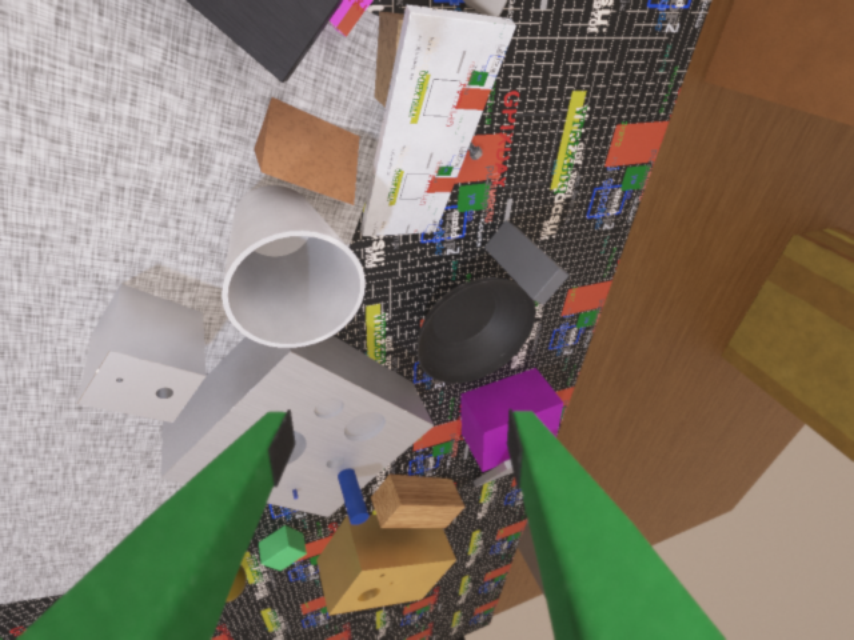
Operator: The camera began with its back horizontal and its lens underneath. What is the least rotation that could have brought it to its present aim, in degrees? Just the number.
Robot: 44
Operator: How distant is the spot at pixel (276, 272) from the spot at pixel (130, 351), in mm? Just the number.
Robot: 112
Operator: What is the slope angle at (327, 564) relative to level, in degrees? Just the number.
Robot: 90
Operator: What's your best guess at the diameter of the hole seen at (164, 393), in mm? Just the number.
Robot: 11
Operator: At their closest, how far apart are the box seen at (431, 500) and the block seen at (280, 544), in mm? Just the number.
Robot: 102
